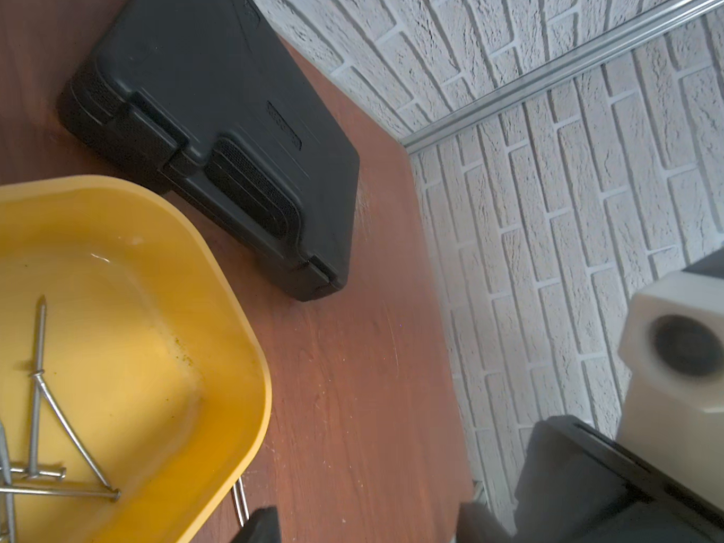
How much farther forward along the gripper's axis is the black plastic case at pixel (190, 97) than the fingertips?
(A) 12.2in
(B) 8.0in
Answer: B
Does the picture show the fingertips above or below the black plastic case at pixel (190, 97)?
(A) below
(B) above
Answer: A
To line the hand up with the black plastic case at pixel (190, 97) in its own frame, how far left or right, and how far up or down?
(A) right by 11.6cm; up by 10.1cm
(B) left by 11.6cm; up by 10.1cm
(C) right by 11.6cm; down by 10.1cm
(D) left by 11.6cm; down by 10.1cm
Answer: B
